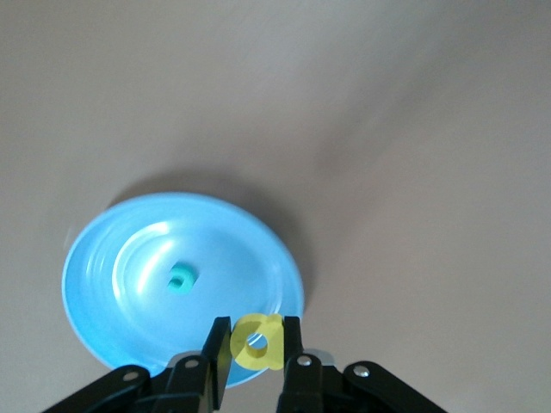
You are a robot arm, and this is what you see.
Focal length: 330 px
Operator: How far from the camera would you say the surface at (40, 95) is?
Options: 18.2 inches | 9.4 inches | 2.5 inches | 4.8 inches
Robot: 9.4 inches
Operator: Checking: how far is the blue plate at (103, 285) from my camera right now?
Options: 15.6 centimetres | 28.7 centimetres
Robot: 28.7 centimetres
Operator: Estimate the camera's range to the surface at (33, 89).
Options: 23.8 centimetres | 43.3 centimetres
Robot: 23.8 centimetres
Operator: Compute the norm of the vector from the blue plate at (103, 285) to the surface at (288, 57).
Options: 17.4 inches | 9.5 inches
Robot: 9.5 inches
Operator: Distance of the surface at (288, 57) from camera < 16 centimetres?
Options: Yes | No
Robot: No
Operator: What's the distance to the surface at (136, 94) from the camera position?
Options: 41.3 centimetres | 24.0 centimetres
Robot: 24.0 centimetres
